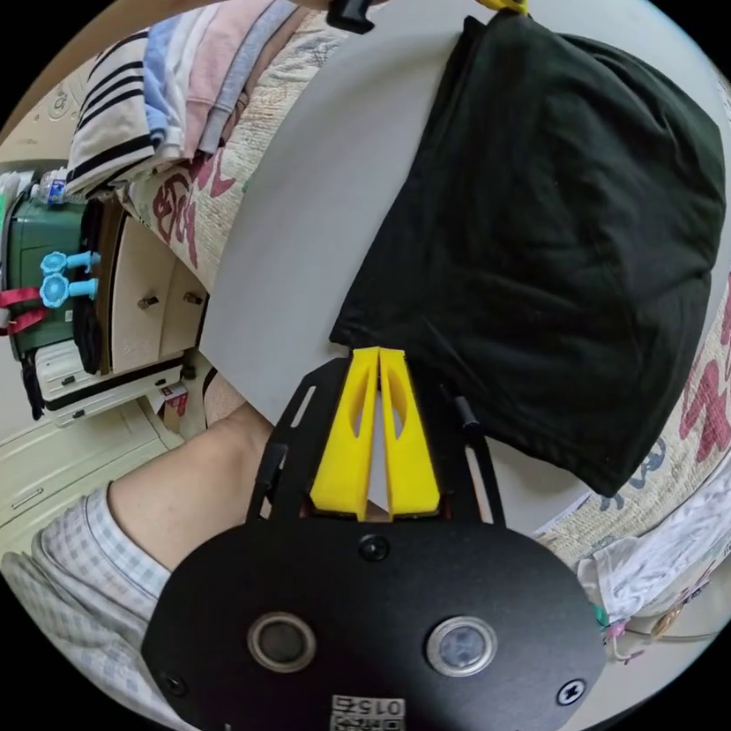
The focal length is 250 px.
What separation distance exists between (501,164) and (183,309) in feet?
4.179

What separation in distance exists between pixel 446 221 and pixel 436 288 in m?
0.061

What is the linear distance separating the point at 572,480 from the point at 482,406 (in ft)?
0.553

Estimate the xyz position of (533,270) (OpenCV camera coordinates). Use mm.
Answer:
(136, -77, 164)

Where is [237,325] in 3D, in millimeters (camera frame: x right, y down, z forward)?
(-187, -57, 334)

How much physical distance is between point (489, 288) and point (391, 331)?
9.9 cm

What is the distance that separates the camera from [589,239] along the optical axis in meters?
0.132

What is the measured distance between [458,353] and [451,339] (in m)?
0.014

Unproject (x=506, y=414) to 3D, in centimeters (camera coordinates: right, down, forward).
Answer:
(13.0, 4.6, 20.5)

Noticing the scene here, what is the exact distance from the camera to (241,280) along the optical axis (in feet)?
1.020

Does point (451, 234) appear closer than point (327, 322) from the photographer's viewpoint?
Yes

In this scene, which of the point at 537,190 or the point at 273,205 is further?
the point at 273,205

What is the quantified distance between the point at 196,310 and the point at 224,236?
98.4 cm

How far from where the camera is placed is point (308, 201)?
0.241 metres

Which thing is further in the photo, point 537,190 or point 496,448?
point 496,448

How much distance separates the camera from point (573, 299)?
154 millimetres

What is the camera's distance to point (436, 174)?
180 millimetres

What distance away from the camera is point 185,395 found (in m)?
1.664

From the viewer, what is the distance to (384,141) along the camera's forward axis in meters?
0.191

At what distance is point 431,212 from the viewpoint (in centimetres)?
19.3

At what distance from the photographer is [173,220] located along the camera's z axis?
36.6 centimetres
